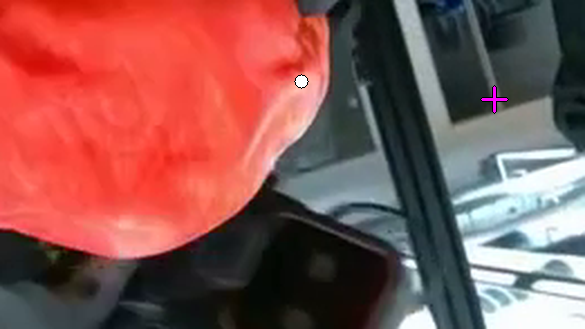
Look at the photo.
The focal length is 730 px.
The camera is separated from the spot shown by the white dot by 10 centimeters.
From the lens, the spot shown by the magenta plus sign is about 526 centimeters away.
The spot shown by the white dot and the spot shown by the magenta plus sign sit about 535 centimeters from each other.
